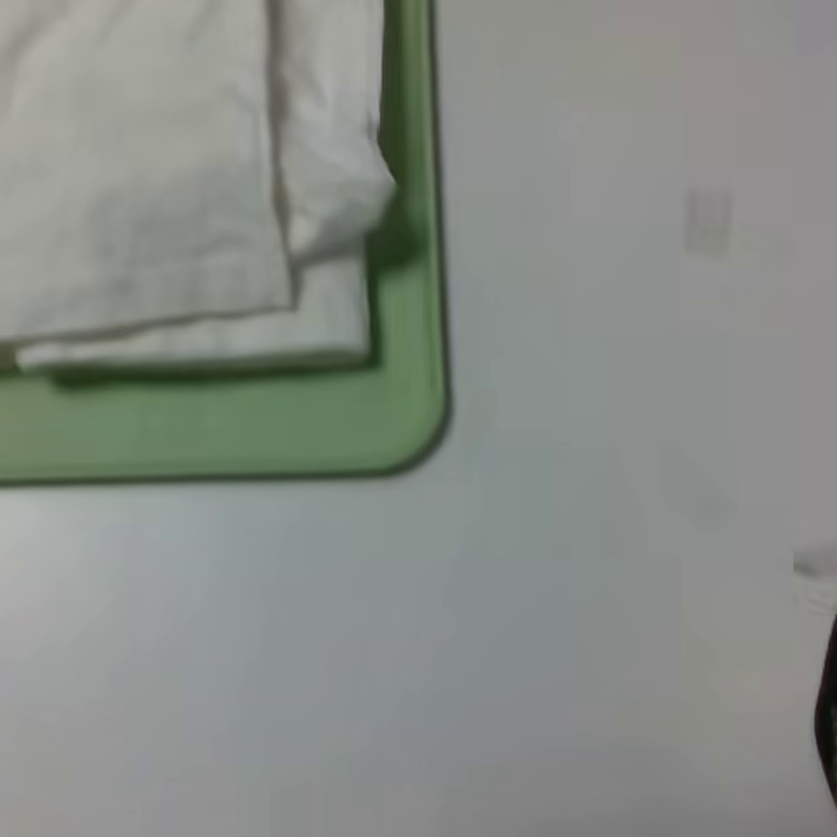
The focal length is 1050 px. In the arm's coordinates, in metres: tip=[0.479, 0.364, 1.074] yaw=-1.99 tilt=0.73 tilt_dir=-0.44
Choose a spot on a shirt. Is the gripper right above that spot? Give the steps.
Shirt: at (88, 175)
Where the gripper would land: (347, 751)
Offset right in the image ~ -0.107 m
Offset up in the image ~ 0.227 m
Image right, in the arm's axes = (cos(yaw), sin(yaw)) = (cos(-1.99), sin(-1.99)) = (-0.407, -0.913)
Image up, in the arm's axes = (-sin(yaw), cos(yaw)) = (0.913, -0.407)
Move = offset right * image right + offset up * image up = -0.107 * (-0.407, -0.913) + 0.227 * (0.913, -0.407) = (0.251, 0.005) m
Goal = tip + move = (0.479, 0.364) + (0.251, 0.005) = (0.730, 0.369) m
Length of the move = sqrt(0.251**2 + 0.005**2) = 0.251 m
Lined up (within 0.02 m)? 0.251 >= 0.02, so no
